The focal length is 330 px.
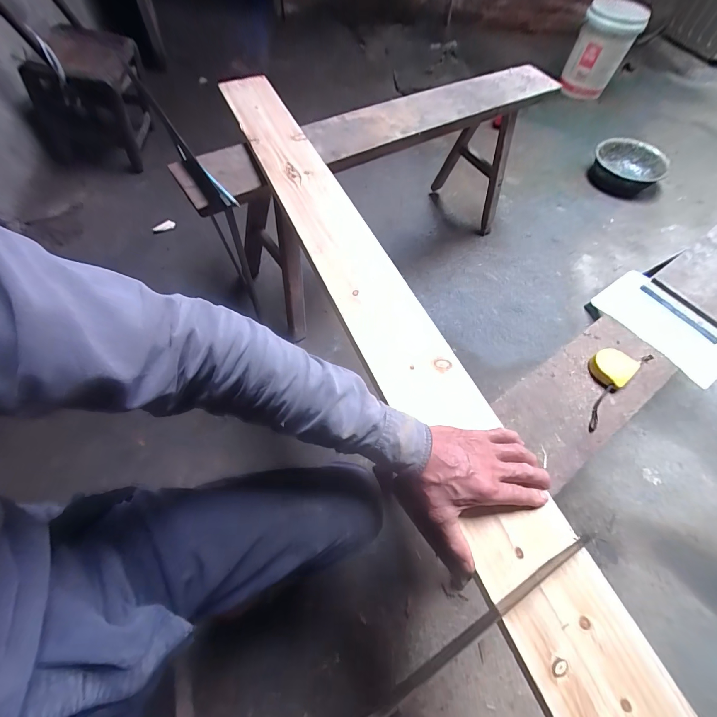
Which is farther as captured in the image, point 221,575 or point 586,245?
point 586,245

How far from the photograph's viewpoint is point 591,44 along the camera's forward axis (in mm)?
1885

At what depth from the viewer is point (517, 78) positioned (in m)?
1.086

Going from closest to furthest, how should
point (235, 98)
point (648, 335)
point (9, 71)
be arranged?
point (648, 335) → point (235, 98) → point (9, 71)

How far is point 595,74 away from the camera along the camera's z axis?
196.2 cm

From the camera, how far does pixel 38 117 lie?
1131mm

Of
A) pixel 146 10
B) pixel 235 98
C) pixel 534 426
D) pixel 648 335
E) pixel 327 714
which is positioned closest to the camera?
pixel 534 426

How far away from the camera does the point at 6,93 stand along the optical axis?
107.3 cm

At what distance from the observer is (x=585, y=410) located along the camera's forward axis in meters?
0.475

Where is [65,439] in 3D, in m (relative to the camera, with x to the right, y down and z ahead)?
(-0.722, 0.200, 0.810)

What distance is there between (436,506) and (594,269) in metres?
1.410

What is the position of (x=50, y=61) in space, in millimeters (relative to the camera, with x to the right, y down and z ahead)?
(-987, -953, 1055)

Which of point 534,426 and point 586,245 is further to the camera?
point 586,245

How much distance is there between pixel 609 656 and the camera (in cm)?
32.2

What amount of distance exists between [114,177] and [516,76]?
1500mm

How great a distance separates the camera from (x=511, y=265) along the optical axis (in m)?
1.321

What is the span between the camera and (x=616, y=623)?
33.4cm

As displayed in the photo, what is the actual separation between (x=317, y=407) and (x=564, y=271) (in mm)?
1397

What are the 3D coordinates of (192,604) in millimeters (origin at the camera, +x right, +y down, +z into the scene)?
(-189, 280, 375)

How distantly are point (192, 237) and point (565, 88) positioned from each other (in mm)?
2358

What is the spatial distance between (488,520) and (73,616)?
1.369ft

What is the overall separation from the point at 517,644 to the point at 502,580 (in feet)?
0.169

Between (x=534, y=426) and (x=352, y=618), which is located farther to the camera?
(x=352, y=618)
